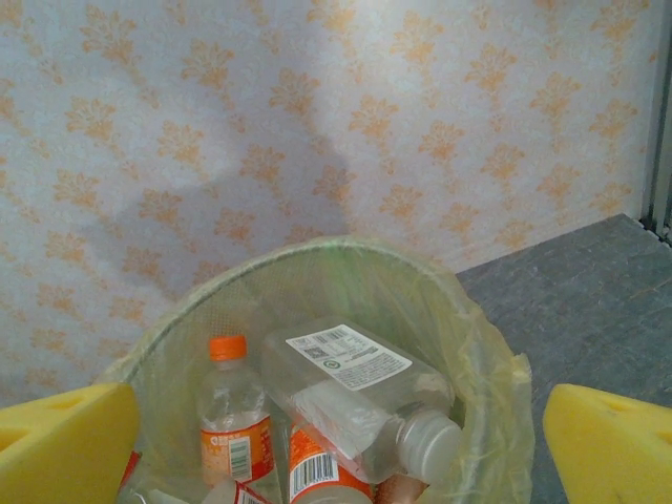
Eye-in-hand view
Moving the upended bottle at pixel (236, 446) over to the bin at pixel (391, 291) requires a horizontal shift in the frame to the right.
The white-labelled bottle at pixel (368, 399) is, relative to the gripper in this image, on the right.
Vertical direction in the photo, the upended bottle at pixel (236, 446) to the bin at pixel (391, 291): up.
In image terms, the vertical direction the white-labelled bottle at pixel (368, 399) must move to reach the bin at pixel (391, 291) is up.
